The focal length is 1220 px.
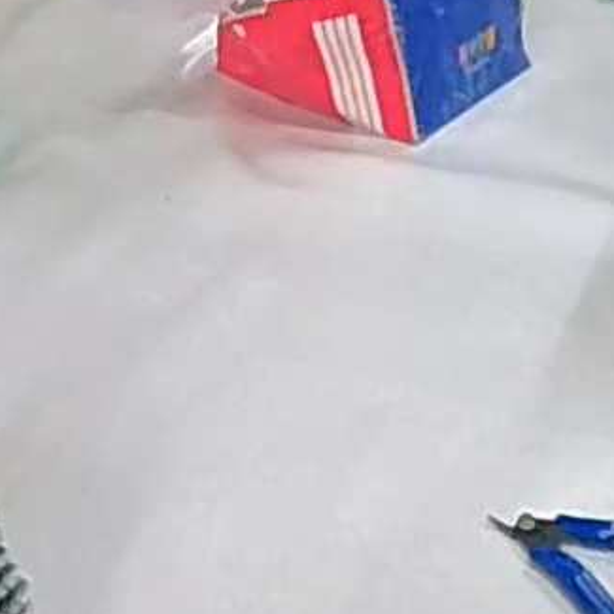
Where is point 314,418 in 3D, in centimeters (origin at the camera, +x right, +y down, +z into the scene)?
(0.4, 5.9, 66.3)

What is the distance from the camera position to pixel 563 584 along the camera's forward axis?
0.577m

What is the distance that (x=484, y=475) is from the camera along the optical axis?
62.5 cm

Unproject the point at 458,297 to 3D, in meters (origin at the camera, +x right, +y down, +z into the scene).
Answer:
(0.090, -0.006, 0.735)

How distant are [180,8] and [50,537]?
0.427 metres

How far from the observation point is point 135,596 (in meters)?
0.583

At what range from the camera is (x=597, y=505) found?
61.0 centimetres

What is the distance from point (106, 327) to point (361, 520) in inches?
8.15

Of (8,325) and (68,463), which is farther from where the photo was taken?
(8,325)

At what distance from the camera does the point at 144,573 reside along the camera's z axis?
0.592 meters

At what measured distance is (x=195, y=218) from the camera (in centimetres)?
81.1

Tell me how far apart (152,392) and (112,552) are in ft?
0.354

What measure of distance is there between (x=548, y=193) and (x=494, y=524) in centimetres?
28.6

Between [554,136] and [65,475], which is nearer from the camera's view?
[65,475]

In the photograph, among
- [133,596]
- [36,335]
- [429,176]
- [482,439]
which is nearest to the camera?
[133,596]

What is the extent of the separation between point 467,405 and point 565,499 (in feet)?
0.256

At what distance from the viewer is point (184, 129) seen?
2.933 feet

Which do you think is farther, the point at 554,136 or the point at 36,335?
the point at 554,136

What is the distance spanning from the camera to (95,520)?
24.19 inches

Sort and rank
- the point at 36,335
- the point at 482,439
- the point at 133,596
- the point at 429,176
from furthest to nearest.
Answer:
1. the point at 429,176
2. the point at 36,335
3. the point at 482,439
4. the point at 133,596

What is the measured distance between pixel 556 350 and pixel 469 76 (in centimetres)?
27.4

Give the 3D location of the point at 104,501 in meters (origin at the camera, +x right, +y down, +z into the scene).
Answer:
(-0.102, 0.097, 0.623)

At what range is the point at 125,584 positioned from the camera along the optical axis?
0.587 metres
